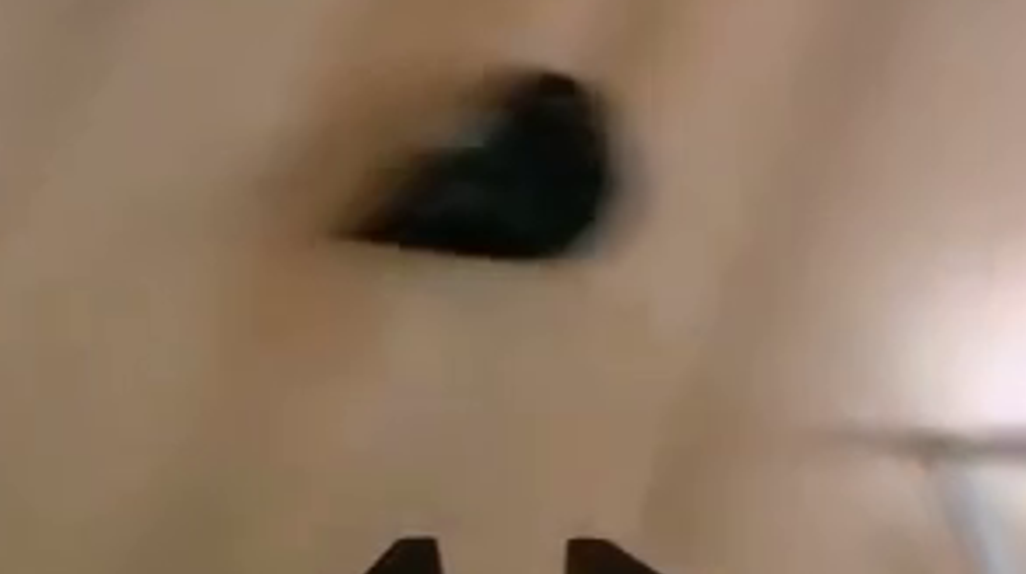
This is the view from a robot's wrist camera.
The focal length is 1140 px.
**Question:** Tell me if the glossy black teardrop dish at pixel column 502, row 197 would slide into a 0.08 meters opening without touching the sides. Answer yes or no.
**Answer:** yes

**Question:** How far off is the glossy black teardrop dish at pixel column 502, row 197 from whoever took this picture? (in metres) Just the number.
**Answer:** 0.282

